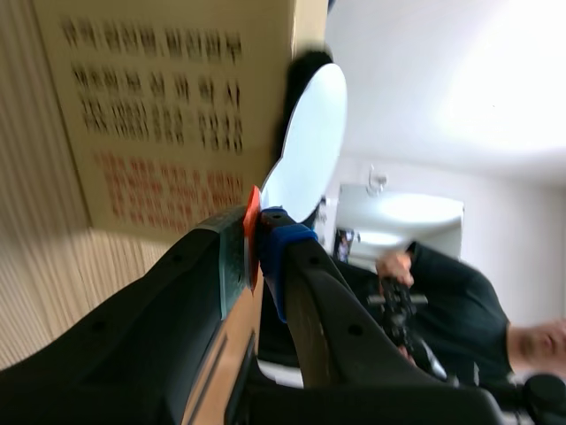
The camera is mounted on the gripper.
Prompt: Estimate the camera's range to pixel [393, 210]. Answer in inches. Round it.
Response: ~108 inches

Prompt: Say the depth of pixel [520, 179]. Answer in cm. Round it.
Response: ~231 centimetres

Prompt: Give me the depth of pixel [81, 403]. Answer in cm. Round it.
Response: ~4 centimetres

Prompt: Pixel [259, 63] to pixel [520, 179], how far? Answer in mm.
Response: ~2698 millimetres

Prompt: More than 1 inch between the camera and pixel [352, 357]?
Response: yes

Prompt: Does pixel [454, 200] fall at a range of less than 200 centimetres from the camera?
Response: no

